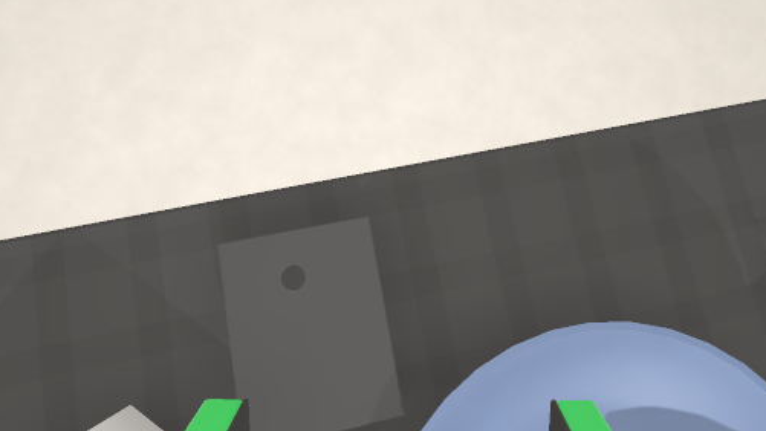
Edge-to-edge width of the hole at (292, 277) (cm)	1 centimeter
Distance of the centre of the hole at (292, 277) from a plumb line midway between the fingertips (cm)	6 centimeters
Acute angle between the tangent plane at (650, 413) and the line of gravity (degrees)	62°
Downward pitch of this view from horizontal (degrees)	85°
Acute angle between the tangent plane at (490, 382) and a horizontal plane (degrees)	51°
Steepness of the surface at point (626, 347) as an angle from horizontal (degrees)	49°
